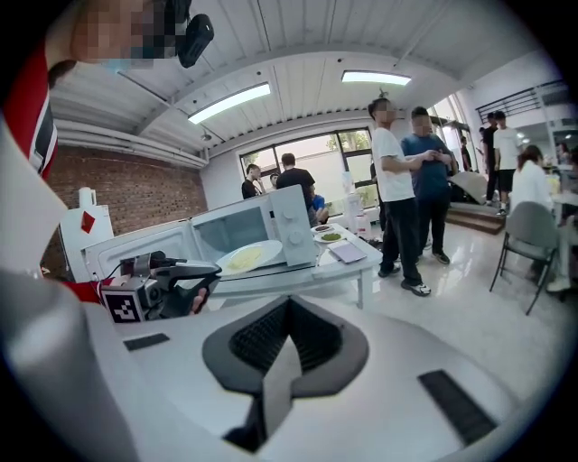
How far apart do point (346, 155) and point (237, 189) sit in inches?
110.64

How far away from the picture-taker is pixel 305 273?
14.95 inches

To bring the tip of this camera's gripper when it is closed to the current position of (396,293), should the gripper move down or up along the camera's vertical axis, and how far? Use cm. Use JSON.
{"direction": "down", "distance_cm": 50.5}

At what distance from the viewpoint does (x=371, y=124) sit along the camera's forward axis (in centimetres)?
261.7

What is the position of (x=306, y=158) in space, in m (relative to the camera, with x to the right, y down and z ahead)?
(0.436, -1.684, 3.114)

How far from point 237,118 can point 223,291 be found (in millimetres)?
3001

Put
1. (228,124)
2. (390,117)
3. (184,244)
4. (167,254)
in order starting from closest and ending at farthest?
(167,254), (184,244), (390,117), (228,124)

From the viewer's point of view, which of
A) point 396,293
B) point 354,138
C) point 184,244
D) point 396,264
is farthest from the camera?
point 354,138

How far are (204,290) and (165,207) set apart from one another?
2835 mm

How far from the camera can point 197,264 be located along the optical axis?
0.171 m

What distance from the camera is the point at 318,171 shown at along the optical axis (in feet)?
10.312

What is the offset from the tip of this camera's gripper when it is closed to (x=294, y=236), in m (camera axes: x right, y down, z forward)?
(0.024, -0.025, 0.278)

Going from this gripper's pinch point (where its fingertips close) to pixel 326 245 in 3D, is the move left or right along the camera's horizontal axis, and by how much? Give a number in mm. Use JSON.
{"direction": "right", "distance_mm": 156}

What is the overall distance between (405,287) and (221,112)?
11.249 feet

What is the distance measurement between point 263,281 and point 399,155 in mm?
1099

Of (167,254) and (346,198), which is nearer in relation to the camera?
(167,254)

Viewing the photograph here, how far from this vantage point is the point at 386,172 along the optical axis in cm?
80.1

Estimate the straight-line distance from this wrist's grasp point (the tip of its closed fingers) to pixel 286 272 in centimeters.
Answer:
31.7

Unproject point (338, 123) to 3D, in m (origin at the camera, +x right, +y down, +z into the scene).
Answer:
(1.167, -2.459, 2.660)

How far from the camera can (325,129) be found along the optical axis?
280.6cm

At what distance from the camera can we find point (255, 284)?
0.395 m

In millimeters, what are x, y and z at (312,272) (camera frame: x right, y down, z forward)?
(68, 127, 372)

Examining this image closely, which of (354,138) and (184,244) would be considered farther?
(354,138)

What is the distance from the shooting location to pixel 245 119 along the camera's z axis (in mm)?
2250

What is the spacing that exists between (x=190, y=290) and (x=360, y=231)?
7.900 ft

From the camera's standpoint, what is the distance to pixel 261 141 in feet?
9.584

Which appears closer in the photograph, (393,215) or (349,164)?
(393,215)
